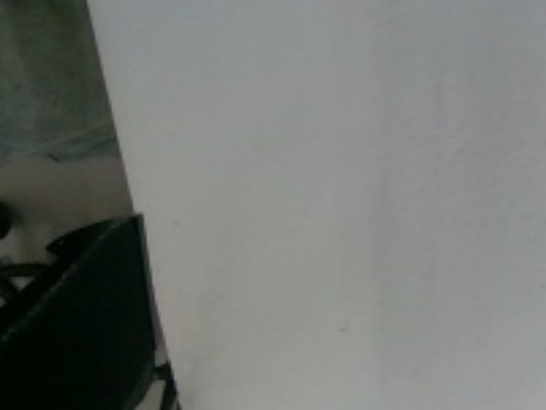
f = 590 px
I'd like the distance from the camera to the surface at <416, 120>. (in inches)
Around 11.3 in
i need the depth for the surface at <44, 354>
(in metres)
Around 0.075 m
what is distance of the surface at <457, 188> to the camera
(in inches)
Around 11.8 in
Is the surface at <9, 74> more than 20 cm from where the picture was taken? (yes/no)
Yes
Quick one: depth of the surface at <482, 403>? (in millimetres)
Around 349 mm
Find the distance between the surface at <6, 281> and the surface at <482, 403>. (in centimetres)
Around 89.5 cm
